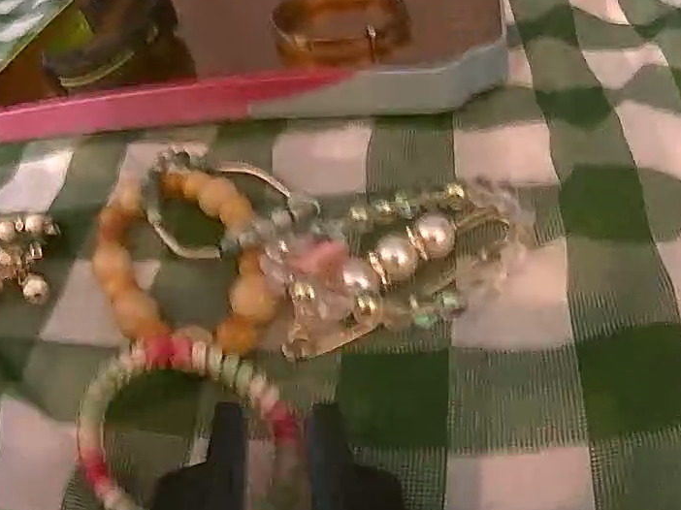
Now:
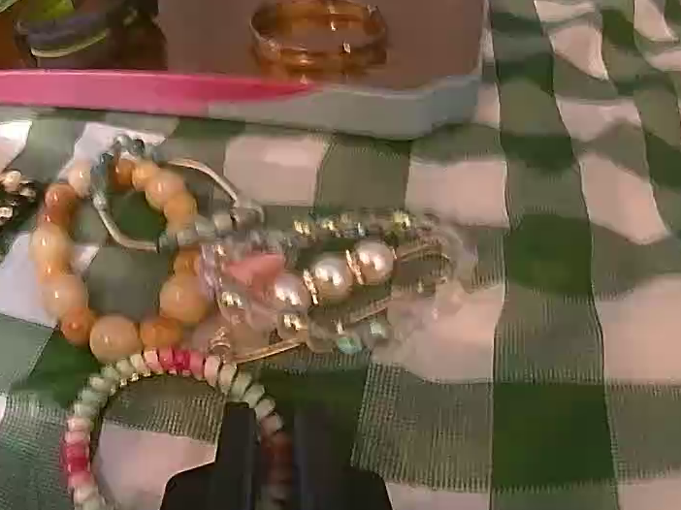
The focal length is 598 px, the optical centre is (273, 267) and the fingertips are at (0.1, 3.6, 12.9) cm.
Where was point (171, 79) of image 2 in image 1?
[203, 88]
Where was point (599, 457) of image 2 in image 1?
out of view
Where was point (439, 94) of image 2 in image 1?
[469, 63]
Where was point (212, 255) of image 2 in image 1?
[276, 252]
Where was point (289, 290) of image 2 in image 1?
[357, 275]
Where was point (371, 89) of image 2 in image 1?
[401, 68]
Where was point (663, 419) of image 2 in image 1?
out of view
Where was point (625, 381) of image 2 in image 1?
out of view
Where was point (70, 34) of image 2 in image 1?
[95, 60]
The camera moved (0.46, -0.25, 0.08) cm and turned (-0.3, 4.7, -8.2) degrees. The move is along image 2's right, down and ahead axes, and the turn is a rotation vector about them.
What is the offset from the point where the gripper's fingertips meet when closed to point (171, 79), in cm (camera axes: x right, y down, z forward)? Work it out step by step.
In image 1: (203, 88)
Lens distortion: too large to triangulate
Estimated depth: about 20.7 cm
Right of the camera: about -3.7 cm
Down from the camera: about -6.8 cm
Offset = (right, down, depth) - fingertips = (-3.7, -6.8, 20.7) - (0.1, 3.6, 12.9) = (-3.8, -10.4, 7.8) cm
Between the fingers? no
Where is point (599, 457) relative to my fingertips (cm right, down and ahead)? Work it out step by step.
In image 1: out of view, so can't triangulate
Estimated depth: about 11.1 cm
Right of the camera: about 7.1 cm
Down from the camera: about 4.1 cm
Offset = (right, down, depth) - fingertips = (7.1, 4.1, 11.1) - (0.1, 3.6, 12.9) = (7.0, 0.5, -1.8) cm
Between the fingers? no
